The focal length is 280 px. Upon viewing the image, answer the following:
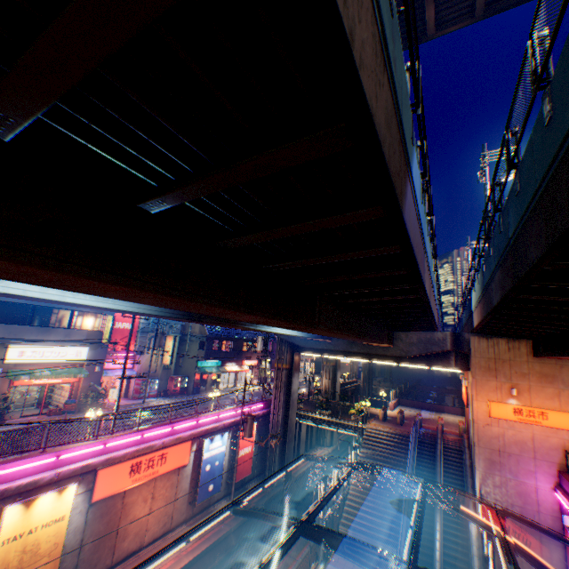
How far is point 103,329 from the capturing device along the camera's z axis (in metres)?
26.3

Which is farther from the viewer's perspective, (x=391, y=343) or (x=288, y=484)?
(x=288, y=484)

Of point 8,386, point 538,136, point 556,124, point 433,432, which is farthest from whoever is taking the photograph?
point 433,432

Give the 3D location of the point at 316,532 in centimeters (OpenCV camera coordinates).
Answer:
(114, 869, 995)

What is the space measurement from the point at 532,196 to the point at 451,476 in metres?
24.7

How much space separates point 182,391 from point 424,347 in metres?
27.9

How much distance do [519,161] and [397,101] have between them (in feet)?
17.3

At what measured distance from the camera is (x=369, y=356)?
1028 inches

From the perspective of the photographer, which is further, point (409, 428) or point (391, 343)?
point (409, 428)

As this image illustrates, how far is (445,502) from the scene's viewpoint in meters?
14.0

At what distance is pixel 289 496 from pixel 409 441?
41.1ft

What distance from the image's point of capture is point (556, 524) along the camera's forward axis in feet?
56.1

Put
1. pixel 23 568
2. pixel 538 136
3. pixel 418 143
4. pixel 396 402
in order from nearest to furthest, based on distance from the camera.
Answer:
pixel 538 136 → pixel 418 143 → pixel 23 568 → pixel 396 402

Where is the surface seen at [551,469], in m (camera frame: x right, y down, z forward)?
(16.64, 11.54, 17.72)

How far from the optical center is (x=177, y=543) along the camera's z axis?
9.32 metres

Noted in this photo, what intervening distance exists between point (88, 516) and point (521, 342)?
93.0 ft

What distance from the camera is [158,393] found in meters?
32.6

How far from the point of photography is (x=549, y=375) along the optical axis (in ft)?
61.3

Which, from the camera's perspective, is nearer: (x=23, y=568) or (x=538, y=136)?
(x=538, y=136)

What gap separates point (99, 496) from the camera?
50.1 ft

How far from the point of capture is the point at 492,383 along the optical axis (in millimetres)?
20031

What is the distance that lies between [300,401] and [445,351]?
1640 cm

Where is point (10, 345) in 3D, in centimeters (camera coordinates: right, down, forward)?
(-1990, 442, 2064)
